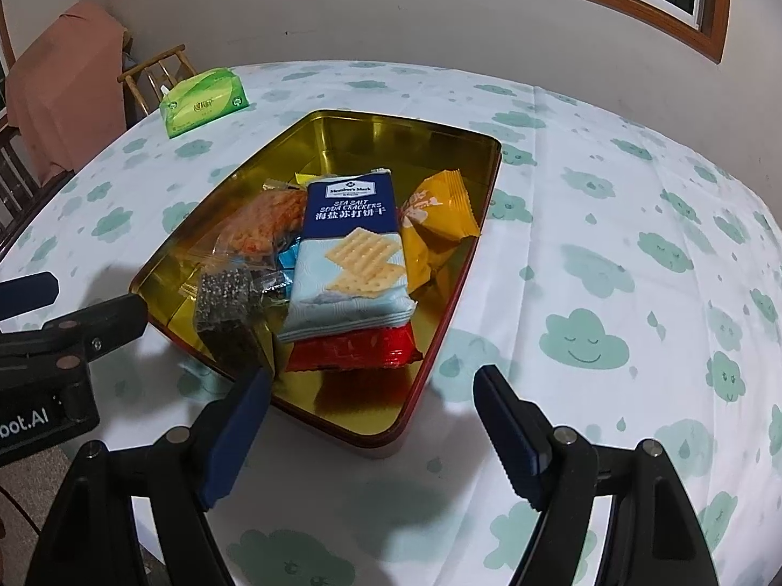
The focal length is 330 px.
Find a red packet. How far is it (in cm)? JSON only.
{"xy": [369, 348], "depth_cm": 14.4}
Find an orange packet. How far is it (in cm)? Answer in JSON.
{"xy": [437, 218], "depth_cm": 17.5}
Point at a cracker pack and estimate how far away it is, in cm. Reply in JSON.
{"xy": [351, 273], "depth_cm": 15.0}
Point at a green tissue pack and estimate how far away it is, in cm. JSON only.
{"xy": [208, 96], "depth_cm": 39.1}
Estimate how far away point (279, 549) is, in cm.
11.7
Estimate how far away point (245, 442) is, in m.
0.082
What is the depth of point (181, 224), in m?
0.190
